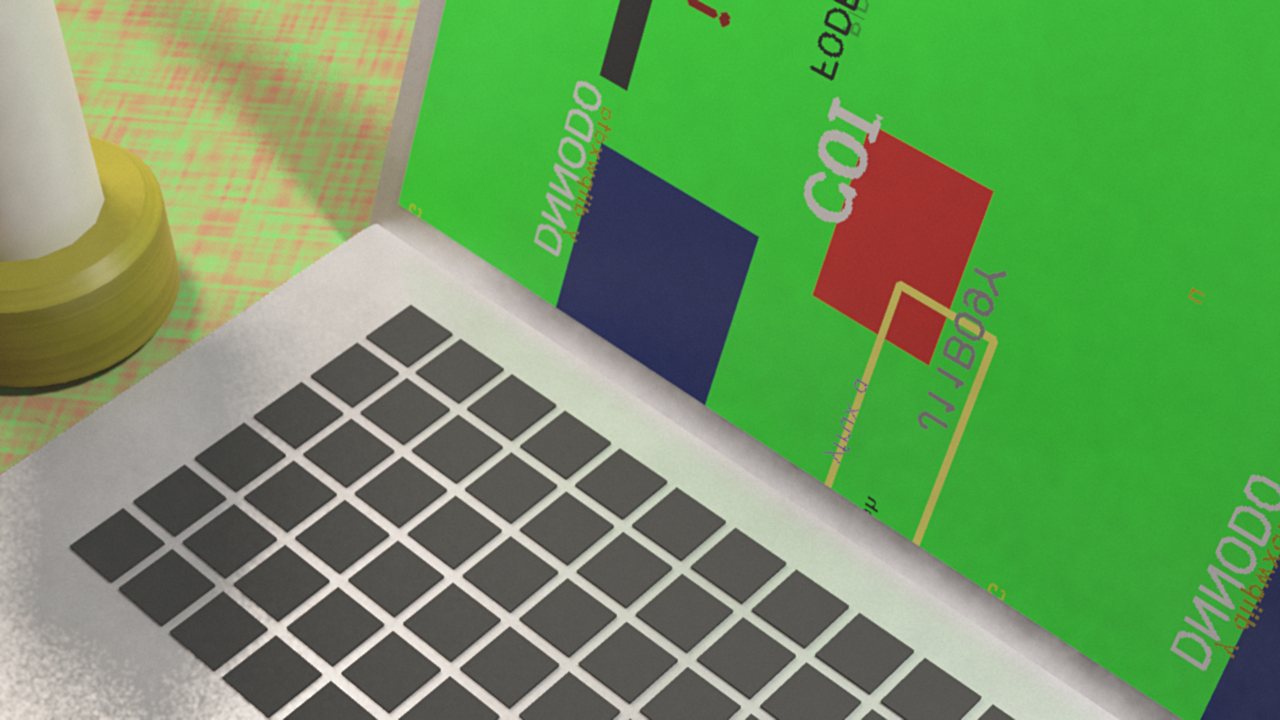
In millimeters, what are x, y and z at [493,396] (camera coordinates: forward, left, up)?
(557, 37, -9)

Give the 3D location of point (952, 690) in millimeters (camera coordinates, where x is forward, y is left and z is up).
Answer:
(492, -70, -74)

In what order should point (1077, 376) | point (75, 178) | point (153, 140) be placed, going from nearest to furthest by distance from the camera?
point (1077, 376)
point (75, 178)
point (153, 140)

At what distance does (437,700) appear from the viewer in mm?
492

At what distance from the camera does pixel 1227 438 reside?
45.5 centimetres

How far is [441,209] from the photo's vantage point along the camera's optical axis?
587 mm

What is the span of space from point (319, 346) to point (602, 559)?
0.104 metres

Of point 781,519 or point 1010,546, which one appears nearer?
point 1010,546

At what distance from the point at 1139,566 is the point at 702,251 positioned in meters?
0.131

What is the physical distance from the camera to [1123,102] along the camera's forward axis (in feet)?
1.490

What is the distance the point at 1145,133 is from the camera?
45.2 cm

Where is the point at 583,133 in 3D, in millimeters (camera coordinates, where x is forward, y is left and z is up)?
(550, 14, 57)

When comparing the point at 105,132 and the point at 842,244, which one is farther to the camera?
the point at 105,132

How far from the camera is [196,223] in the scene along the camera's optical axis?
624 millimetres

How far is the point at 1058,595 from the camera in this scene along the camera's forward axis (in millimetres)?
489

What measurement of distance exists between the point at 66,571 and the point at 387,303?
11.3 cm

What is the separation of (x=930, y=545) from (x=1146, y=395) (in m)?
0.069

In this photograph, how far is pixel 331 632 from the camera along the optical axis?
0.506 meters

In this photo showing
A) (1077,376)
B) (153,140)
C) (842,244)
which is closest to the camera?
(1077,376)

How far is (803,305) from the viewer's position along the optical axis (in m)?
0.517

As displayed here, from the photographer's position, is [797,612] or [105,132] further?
[105,132]

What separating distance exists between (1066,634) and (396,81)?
0.935 feet

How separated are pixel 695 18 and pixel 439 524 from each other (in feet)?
0.443
